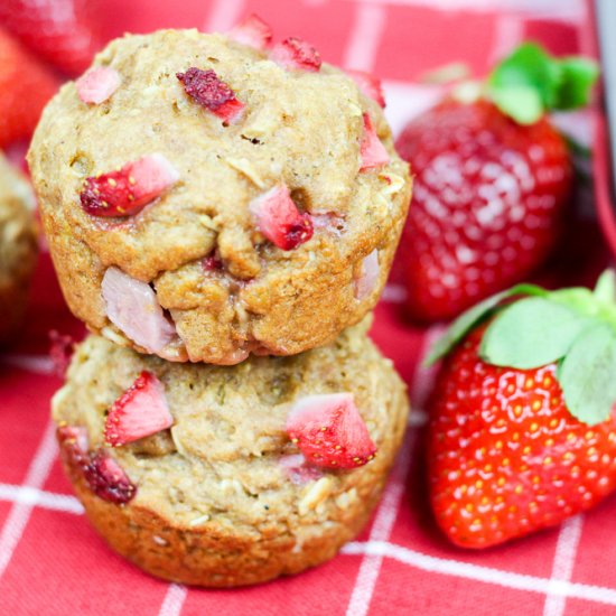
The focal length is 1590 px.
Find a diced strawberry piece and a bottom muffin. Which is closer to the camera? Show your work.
Diced strawberry piece: pixel (128, 187), depth ≈ 23.6 cm
Bottom muffin: pixel (231, 456), depth ≈ 26.5 cm
Compare the depths: 23.6 < 26.5
Closer: diced strawberry piece
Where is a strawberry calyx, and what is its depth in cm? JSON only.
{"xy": [534, 83], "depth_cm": 35.1}
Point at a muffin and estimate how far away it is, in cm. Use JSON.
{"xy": [220, 195], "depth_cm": 23.8}
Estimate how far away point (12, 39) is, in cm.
39.0
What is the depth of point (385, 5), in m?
0.418
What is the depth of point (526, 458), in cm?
28.3
